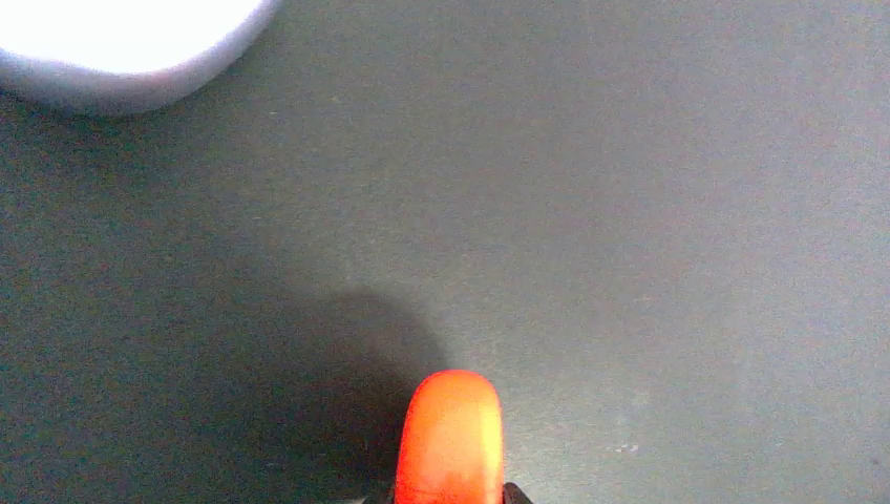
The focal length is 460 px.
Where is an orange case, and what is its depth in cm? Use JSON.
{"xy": [449, 473], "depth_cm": 8.5}
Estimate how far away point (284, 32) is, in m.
0.098
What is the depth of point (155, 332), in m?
0.085
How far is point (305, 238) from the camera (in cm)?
10.1
